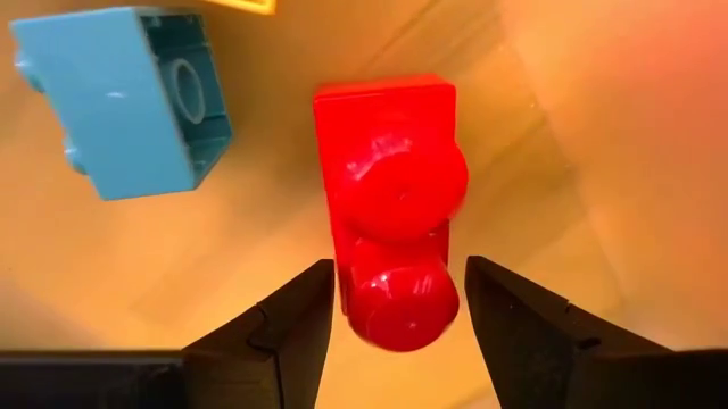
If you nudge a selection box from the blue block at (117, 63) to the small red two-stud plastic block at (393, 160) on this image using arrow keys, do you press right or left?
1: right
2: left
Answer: 1: right
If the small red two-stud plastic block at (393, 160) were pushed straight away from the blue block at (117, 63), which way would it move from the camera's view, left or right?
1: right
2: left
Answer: 1: right
